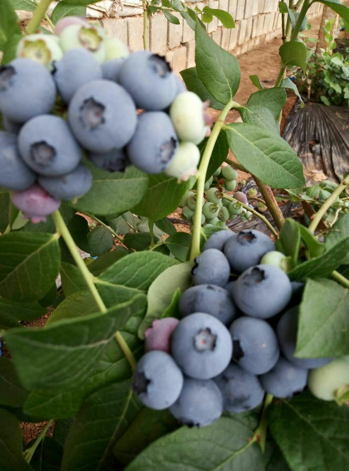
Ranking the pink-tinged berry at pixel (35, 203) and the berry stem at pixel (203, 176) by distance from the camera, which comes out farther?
berry stem
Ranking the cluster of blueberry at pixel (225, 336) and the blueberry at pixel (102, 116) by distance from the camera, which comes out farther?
cluster of blueberry
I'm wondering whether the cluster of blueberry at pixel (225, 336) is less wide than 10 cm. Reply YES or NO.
YES
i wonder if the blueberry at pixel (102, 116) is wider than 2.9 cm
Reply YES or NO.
NO
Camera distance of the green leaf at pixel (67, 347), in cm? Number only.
14.1
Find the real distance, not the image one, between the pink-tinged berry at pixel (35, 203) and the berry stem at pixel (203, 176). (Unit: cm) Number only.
7.6
